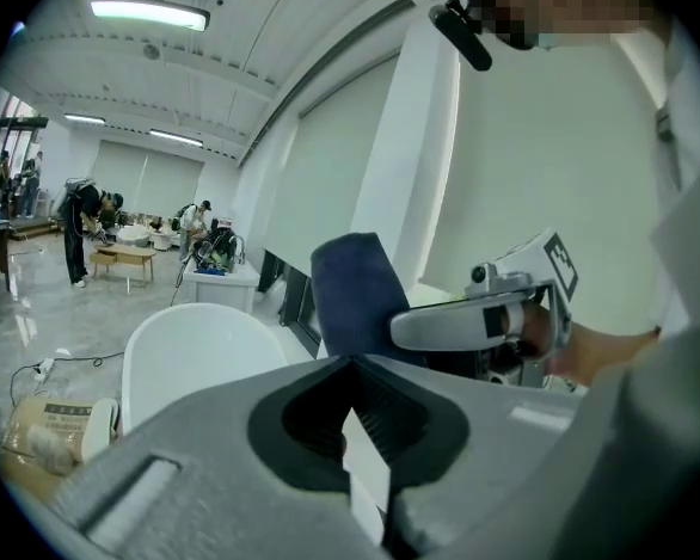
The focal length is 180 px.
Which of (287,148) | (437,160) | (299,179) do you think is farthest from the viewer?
(287,148)

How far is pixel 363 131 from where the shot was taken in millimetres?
850

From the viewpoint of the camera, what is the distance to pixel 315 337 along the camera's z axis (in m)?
1.29

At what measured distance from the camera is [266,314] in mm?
1564

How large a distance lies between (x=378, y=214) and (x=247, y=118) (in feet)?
11.83

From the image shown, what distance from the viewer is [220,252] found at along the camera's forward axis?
1.39 meters

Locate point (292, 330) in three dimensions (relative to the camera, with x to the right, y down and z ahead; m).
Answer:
(-0.470, 0.411, 1.411)

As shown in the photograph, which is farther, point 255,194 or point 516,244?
point 255,194

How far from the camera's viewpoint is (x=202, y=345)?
0.80 metres

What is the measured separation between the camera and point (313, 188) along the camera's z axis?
1.17 meters

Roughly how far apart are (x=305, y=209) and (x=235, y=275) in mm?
714

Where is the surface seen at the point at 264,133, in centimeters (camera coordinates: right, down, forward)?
(-146.4, -247.1, 234.0)

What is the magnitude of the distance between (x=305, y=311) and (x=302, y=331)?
0.18 m

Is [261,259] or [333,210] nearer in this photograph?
[333,210]

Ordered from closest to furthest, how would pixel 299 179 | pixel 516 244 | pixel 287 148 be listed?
pixel 516 244
pixel 299 179
pixel 287 148

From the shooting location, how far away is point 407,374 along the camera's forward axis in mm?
81

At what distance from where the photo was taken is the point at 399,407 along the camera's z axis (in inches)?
2.70

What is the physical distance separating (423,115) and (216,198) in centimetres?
545.8

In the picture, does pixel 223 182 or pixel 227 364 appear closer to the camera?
pixel 227 364

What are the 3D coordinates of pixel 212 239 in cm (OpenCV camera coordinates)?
(-122.1, -34.6, 134.7)

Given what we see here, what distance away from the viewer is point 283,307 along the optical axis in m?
1.43

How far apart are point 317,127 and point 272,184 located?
798 millimetres

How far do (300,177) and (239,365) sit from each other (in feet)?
4.77
